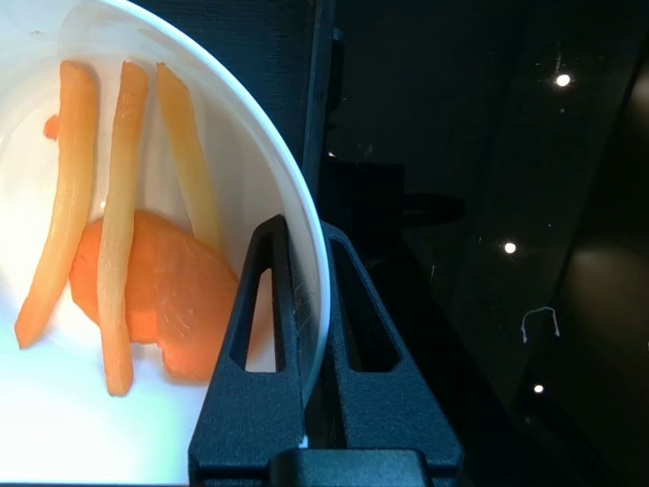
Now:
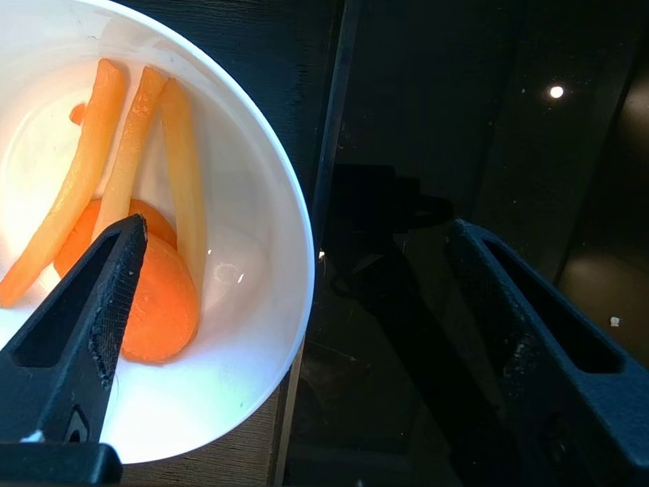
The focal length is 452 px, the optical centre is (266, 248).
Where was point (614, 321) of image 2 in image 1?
out of view
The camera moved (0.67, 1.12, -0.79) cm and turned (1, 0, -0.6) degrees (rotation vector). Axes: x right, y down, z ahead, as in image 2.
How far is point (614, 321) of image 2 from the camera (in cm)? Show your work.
In image 1: out of view, so can't triangulate
Depth ≈ 17.0 cm
